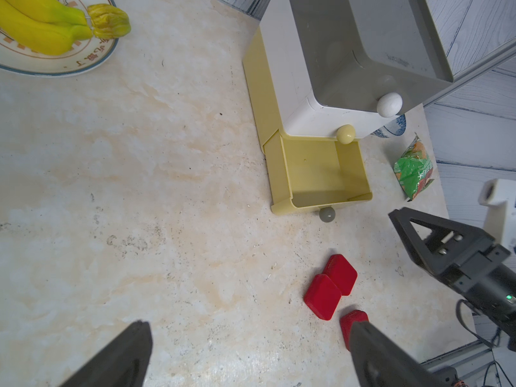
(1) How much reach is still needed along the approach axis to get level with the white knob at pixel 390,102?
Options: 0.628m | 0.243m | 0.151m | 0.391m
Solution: 0.243m
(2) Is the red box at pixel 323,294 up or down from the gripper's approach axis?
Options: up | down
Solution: down
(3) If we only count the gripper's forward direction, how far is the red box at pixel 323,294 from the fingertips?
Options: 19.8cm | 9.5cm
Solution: 19.8cm
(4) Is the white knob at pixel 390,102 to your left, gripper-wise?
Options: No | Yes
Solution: No
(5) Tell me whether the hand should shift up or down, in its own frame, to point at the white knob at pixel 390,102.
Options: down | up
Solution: up
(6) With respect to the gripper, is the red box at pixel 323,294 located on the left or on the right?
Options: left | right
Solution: right
